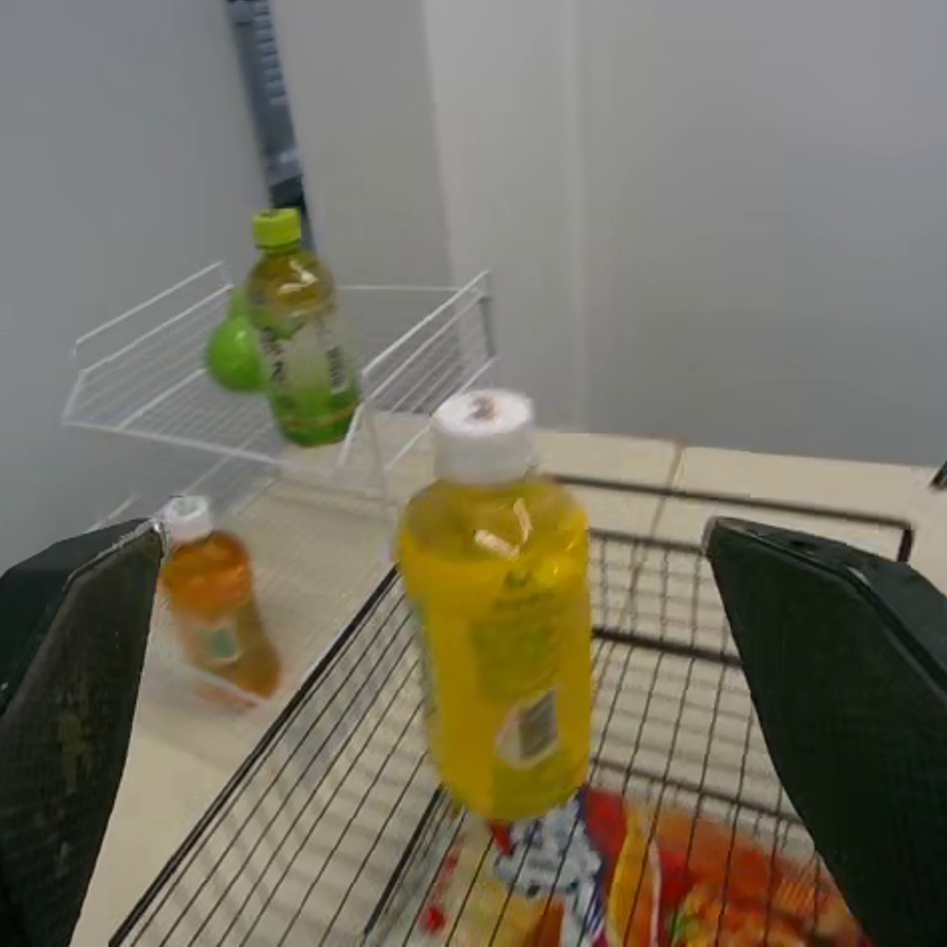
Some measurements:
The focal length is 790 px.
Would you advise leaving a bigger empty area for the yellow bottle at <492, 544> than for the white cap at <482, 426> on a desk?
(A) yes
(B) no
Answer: (A) yes
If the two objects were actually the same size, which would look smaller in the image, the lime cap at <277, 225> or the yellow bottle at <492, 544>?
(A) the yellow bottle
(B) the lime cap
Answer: (B) the lime cap
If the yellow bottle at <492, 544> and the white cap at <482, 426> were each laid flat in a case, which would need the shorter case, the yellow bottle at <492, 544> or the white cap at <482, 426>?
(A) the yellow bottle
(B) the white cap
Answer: (B) the white cap
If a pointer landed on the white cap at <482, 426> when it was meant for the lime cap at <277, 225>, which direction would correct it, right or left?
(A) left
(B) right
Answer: (A) left
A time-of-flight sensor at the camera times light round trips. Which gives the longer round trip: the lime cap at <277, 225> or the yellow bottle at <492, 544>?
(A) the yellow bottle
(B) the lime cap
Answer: (B) the lime cap
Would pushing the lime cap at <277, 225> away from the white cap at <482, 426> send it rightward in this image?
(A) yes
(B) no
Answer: (B) no
